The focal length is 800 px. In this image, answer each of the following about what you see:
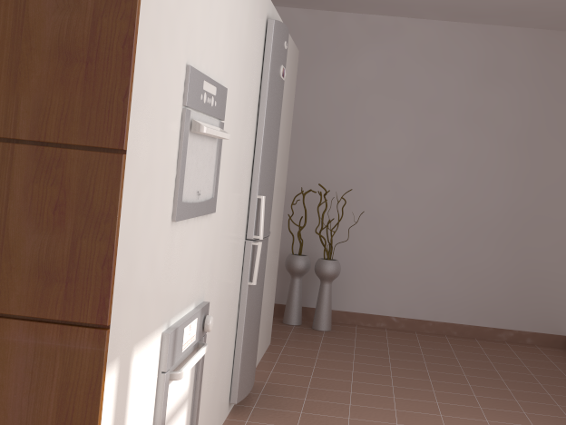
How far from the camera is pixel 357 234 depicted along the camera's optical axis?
6.49m

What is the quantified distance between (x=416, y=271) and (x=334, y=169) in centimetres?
106

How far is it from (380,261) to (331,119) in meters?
1.22

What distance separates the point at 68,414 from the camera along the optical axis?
186cm

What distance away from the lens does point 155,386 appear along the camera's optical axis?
2366mm

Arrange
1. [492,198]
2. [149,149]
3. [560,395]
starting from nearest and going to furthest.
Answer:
[149,149]
[560,395]
[492,198]

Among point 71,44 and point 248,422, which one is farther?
point 248,422

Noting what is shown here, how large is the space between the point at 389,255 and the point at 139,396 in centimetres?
445

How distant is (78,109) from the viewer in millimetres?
1831

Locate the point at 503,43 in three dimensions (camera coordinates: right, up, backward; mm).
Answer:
(1755, 1344, -6295)

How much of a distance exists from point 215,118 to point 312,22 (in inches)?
152

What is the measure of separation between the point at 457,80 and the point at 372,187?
1.09m

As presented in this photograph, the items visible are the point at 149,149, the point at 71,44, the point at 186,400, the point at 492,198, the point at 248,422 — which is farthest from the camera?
the point at 492,198

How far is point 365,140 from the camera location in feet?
21.2

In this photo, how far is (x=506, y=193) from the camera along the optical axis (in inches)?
250

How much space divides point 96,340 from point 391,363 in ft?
12.0

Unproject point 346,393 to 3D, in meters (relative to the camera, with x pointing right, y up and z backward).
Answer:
(0.35, -1.00, -4.45)

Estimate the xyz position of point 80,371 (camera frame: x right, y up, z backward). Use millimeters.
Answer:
(-460, -361, -1858)

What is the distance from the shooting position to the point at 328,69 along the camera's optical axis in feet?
21.2

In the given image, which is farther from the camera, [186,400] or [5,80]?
[186,400]

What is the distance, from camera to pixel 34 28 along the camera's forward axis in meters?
1.83

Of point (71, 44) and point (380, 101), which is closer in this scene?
point (71, 44)

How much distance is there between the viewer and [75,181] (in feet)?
6.04
